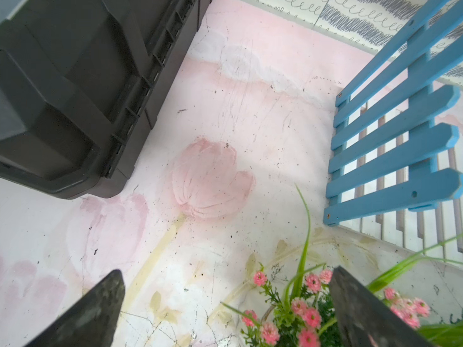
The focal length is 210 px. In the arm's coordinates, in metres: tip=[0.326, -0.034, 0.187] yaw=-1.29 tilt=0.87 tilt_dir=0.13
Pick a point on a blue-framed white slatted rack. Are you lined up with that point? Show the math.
Blue-framed white slatted rack: at (395, 156)
Spot straight below the gripper: (204, 264)
Gap right in the picture: about 0.161 m
Gap up in the picture: about 0.086 m
Picture right, in the arm's axes = (cos(yaw), sin(yaw)) = (cos(-1.29), sin(-1.29)) = (0.277, -0.961)
Picture up, in the arm's axes = (-sin(yaw), cos(yaw)) = (0.961, 0.277)
Move = gap right * picture right + gap up * picture up = 0.161 * (0.277, -0.961) + 0.086 * (0.961, 0.277) = (0.127, -0.131) m
New position = tip + move = (0.326, -0.034) + (0.127, -0.131) = (0.453, -0.165) m
Distance to move = sqrt(0.127^2 + (-0.131)^2) = 0.182 m
Lined up (within 0.02 m)? 0.182 >= 0.02, so no
